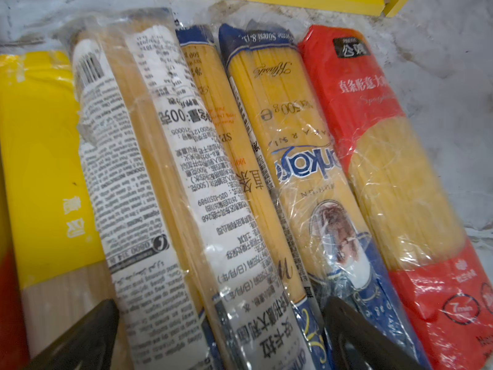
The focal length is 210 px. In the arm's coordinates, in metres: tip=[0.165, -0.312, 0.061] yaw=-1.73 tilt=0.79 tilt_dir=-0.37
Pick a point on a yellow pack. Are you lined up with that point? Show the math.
Yellow pack: at (57, 243)
Going straight down, the gripper lands at: (221, 315)
Error right in the image ≈ -0.084 m
Error up in the image ≈ 0.031 m
Image right, in the arm's axes = (cos(yaw), sin(yaw)) = (cos(-1.73), sin(-1.73)) = (-0.159, -0.987)
Image up, in the arm's axes = (-sin(yaw), cos(yaw)) = (0.987, -0.159)
Move = error right × image right + error up × image up = -0.084 × (-0.159, -0.987) + 0.031 × (0.987, -0.159) = (0.044, 0.078) m
New position = tip + move = (0.165, -0.312) + (0.044, 0.078) = (0.209, -0.234) m
Distance to move = √(0.044² + 0.078²) = 0.090 m
Lined up (within 0.02 m)? 0.090 ≥ 0.02, so no
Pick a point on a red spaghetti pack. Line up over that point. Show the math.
Red spaghetti pack: at (443, 285)
Going straight down, the gripper lands at: (221, 315)
Error right in the image ≈ 0.167 m
Error up in the image ≈ 0.007 m
Image right, in the arm's axes = (cos(yaw), sin(yaw)) = (cos(-1.73), sin(-1.73)) = (-0.159, -0.987)
Image up, in the arm's axes = (-sin(yaw), cos(yaw)) = (0.987, -0.159)
Move = error right × image right + error up × image up = 0.167 × (-0.159, -0.987) + 0.007 × (0.987, -0.159) = (-0.020, -0.166) m
New position = tip + move = (0.165, -0.312) + (-0.020, -0.166) = (0.145, -0.478) m
Distance to move = √((-0.020)² + (-0.166)²) = 0.167 m
Lined up already (within 0.02 m)? 0.167 ≥ 0.02, so no
